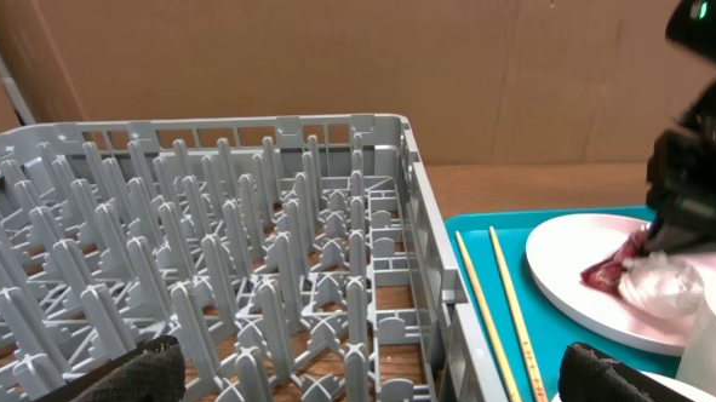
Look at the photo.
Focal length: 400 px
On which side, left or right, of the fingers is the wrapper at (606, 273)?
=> Right.
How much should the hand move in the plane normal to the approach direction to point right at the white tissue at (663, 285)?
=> Right: 9.2 inches, down: 4.5 inches.
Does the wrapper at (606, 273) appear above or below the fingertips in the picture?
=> Above.
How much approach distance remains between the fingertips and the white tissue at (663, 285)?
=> Around 7.4 inches.
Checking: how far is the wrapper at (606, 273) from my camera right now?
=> Around 13.9 inches.
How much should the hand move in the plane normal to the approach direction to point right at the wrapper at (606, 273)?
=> Right: 8.3 inches, down: 5.0 inches.
